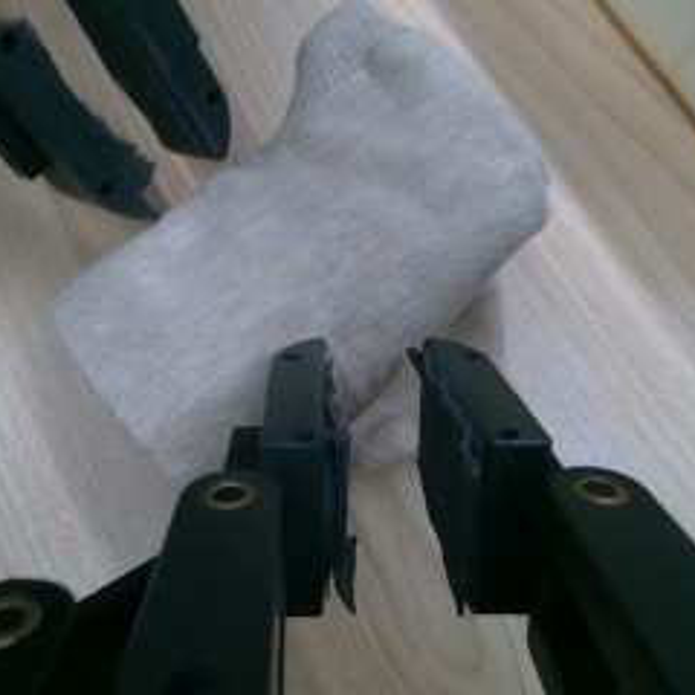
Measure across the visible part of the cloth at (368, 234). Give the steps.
True size ≈ 7.0 cm
Opposite edges: (155, 455), (497, 101)
Size in pixels = sqrt((497 - 155)^2 + (455 - 101)^2) = 492 px
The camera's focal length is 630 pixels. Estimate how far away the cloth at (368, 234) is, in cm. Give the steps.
Depth = focal length * true size / size in pixels = 630 * 7.0 / 492 = 9.0 cm
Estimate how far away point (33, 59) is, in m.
0.098
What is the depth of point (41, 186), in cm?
15.2
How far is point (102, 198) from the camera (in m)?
0.112
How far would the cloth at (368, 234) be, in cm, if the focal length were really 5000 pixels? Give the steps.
Depth = focal length * true size / size in pixels = 5000 * 7.0 / 492 = 71.1 cm
